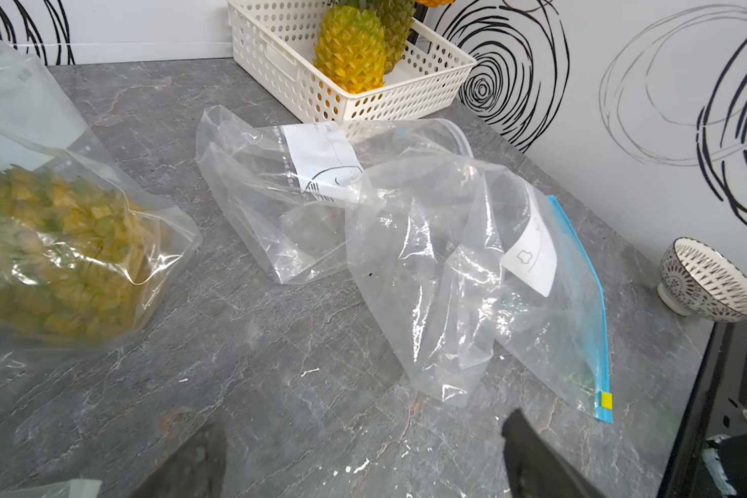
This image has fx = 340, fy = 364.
[request] Which side edge of the image is the pineapple at (22, 243) not close to, right or left?
A. left B. right
[reply] B.
[request] If the robot was trying to centre the pineapple at (22, 243), did its aim overshoot to the right?
A. yes B. no
[reply] A.
